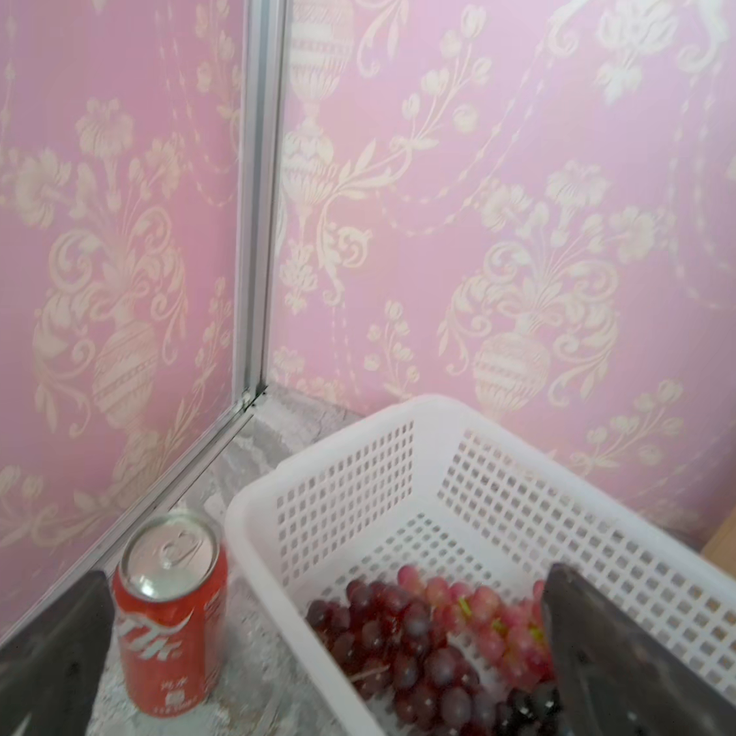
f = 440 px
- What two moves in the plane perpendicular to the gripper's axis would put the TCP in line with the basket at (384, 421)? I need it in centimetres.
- Right by 5.1 centimetres, down by 15.7 centimetres.
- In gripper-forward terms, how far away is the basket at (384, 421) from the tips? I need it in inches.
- 10.4 inches.
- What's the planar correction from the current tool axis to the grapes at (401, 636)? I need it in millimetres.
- Right by 47 millimetres, down by 208 millimetres.
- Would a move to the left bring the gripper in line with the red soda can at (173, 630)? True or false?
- True.
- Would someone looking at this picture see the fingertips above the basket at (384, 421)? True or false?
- False.
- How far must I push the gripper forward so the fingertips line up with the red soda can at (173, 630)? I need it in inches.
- 3.2 inches.
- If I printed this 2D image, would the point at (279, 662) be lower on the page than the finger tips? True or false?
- True.
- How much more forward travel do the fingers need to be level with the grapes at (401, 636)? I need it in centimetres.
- 11.3 centimetres.
